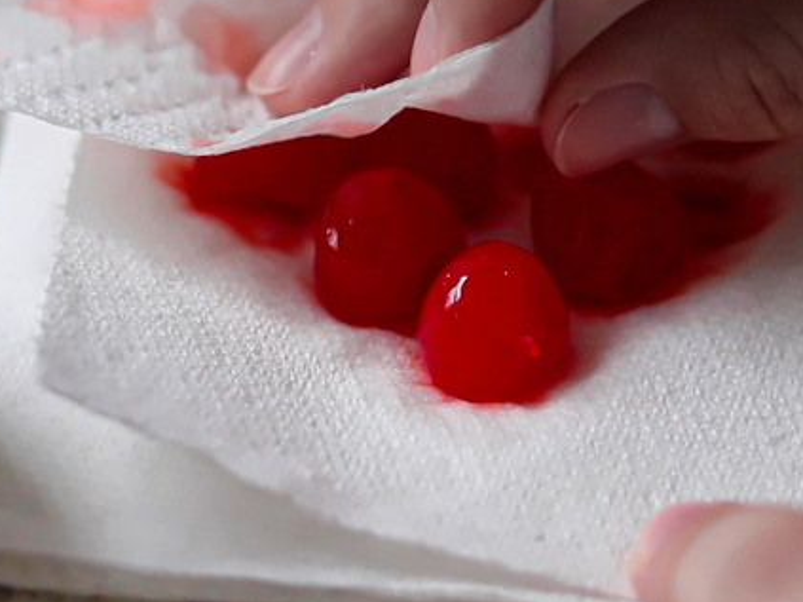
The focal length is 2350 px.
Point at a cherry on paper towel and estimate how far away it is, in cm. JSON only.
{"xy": [384, 247], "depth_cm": 29.3}
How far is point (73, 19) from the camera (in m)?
0.327
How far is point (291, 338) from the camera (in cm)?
29.0
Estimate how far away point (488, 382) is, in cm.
28.5
